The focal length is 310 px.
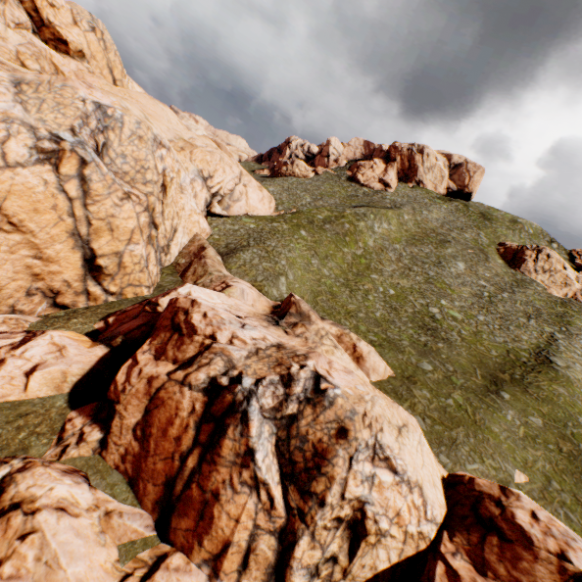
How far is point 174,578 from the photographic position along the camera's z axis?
10876 mm

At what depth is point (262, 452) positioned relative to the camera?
1273 cm

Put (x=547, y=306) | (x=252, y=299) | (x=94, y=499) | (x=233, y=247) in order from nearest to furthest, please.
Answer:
(x=94, y=499) → (x=252, y=299) → (x=233, y=247) → (x=547, y=306)

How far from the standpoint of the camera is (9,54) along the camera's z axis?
2637 centimetres

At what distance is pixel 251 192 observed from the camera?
158 ft

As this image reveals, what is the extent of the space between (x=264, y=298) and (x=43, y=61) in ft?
97.9

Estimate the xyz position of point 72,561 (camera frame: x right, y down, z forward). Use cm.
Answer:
(-716, 890, 1025)

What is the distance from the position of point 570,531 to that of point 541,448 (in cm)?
1221

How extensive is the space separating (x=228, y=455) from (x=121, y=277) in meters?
19.0

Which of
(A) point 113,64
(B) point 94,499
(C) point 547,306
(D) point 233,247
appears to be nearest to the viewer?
(B) point 94,499

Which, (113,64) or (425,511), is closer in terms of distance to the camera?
(425,511)

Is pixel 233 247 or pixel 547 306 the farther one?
pixel 547 306

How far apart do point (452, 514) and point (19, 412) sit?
2101 centimetres

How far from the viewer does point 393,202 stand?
241 feet

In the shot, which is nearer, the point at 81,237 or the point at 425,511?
the point at 425,511

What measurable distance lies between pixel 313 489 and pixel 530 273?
62.1 metres

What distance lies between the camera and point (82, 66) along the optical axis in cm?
3707

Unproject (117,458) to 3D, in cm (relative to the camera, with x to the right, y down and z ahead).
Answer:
(-795, 763, 1429)

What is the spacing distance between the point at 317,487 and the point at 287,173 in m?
77.3

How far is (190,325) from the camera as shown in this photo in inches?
683

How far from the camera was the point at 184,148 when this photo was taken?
38799 mm

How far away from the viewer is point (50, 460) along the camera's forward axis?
544 inches

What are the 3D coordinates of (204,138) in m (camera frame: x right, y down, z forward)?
(-12.11, -21.30, 44.05)
